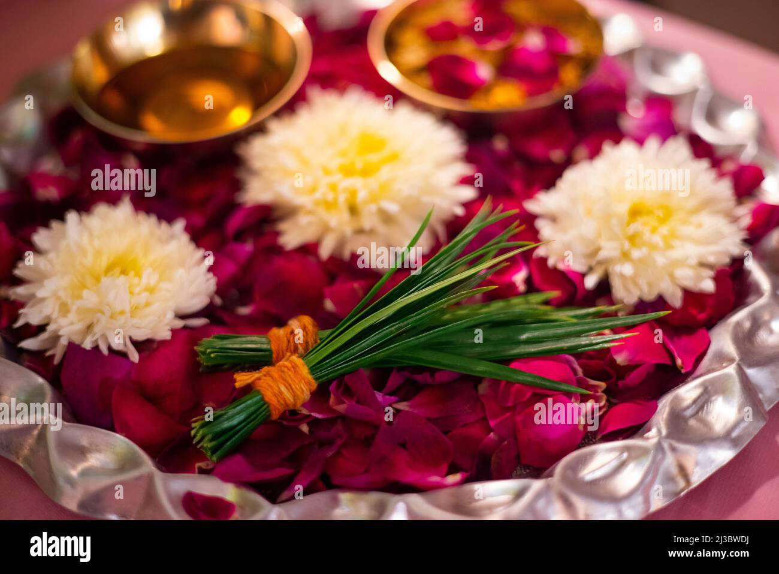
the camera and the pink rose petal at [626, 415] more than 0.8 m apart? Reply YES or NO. NO
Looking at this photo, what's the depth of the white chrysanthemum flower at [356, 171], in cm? 39.3 cm
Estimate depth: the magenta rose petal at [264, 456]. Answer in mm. 347 mm
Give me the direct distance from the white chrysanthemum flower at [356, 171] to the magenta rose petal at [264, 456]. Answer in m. 0.109 m
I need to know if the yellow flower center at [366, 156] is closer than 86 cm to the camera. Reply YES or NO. YES
